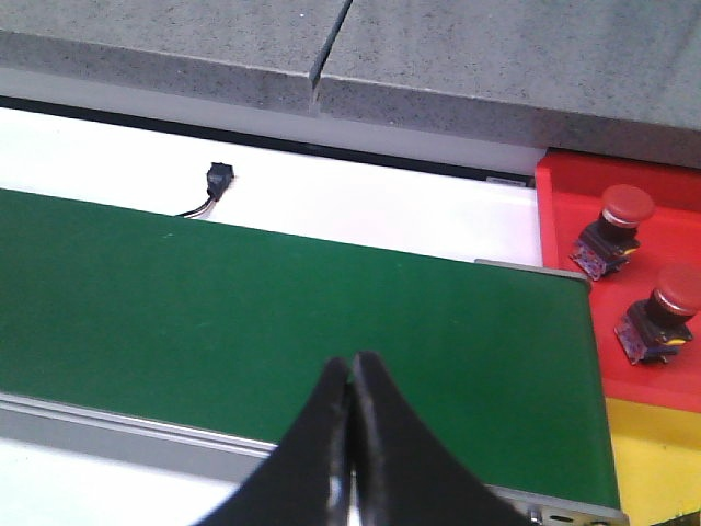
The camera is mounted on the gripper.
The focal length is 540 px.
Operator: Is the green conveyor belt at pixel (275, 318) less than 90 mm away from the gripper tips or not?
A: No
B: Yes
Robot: A: No
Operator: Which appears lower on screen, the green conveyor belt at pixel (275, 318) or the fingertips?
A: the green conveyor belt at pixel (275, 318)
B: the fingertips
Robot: B: the fingertips
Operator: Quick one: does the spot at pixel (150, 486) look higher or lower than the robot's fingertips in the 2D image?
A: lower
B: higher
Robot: A: lower
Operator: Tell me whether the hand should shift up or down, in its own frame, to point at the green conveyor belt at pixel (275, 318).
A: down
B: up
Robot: A: down
